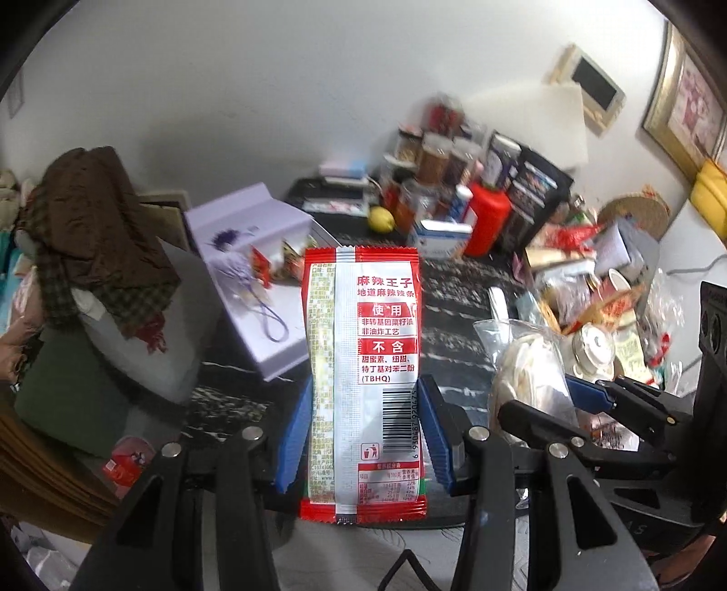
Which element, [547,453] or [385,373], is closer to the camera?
[547,453]

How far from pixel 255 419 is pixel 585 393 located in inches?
14.56

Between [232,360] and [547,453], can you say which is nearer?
[547,453]

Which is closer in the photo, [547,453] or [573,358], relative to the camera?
[547,453]

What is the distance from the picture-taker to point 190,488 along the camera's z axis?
54 millimetres

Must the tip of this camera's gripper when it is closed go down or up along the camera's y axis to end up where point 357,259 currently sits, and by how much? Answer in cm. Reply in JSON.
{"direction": "up", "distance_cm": 5.8}

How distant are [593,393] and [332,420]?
15.9 centimetres

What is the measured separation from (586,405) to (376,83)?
702 millimetres

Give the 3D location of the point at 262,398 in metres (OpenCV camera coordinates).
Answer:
(-0.140, 0.128, 0.359)

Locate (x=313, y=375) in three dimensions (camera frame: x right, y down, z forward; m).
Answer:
(-0.020, 0.028, 0.113)

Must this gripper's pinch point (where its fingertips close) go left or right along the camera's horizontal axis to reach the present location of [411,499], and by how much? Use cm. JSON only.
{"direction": "right", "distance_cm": 2.2}

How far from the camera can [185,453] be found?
0.061 meters

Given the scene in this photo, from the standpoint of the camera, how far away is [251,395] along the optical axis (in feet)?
1.177

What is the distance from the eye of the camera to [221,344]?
1.303 ft

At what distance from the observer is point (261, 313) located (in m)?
0.435

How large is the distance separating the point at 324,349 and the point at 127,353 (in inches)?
32.90

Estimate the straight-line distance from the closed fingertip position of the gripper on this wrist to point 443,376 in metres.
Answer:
0.321

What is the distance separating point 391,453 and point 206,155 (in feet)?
2.996

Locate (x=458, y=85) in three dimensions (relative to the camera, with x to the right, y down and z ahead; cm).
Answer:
(22.4, -51.6, 46.7)

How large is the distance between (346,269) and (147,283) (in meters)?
0.895

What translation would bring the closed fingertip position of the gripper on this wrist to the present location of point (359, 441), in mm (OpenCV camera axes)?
(-1, 21, -23)

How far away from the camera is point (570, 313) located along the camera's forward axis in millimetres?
452

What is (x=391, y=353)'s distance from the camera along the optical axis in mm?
117

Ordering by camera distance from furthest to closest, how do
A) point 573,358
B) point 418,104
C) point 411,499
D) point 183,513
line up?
point 418,104 → point 573,358 → point 411,499 → point 183,513

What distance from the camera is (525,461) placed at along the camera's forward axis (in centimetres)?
6.3

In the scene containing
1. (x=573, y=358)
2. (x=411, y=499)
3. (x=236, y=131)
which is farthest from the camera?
(x=236, y=131)

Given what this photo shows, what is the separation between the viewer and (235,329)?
41.6 cm
